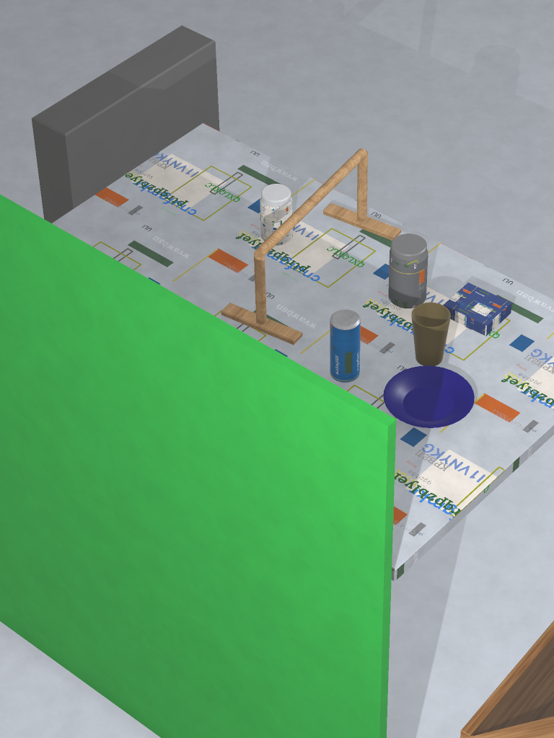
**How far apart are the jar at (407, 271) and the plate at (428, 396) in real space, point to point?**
0.26 m.

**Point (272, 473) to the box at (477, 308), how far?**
0.63 m.

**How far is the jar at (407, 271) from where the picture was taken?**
3.58 m.

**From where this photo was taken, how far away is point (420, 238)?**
3.59 m.

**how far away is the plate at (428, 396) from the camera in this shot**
3.47 m.

